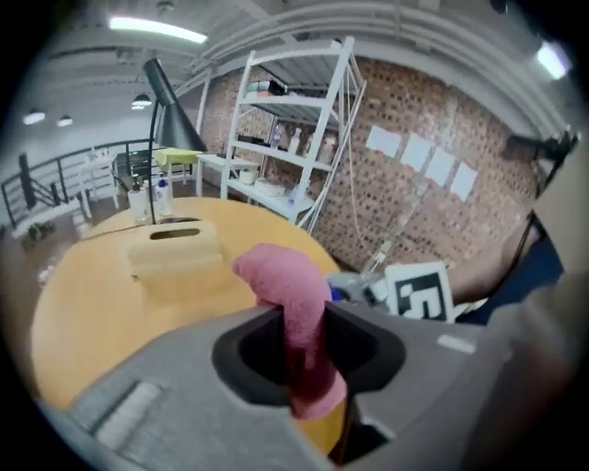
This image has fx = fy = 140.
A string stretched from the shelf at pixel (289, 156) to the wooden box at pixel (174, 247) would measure 92 cm.
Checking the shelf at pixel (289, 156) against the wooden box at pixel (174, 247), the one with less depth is the wooden box.
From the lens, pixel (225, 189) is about 143 cm away.
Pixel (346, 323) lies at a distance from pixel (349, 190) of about 148 cm.
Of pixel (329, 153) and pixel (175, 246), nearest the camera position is pixel (175, 246).
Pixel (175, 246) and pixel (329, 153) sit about 133 cm from each other.
